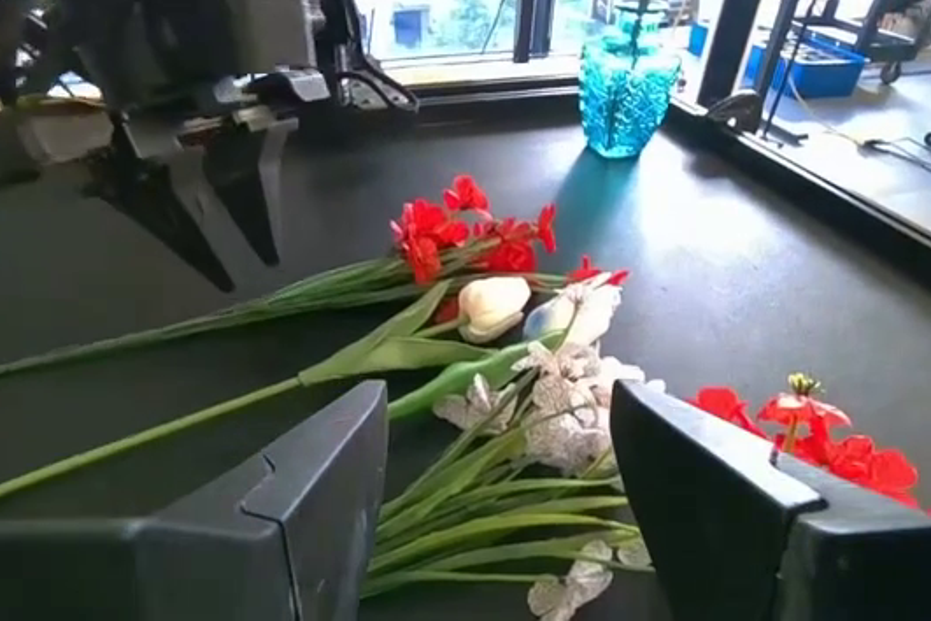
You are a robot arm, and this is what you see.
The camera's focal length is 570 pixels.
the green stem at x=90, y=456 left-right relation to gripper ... Left.
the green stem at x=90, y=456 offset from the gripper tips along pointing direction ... 11.6 cm.
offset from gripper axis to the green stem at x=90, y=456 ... Left: 17.4 cm, then down: 9.6 cm.
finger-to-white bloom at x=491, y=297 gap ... 20.1 cm.
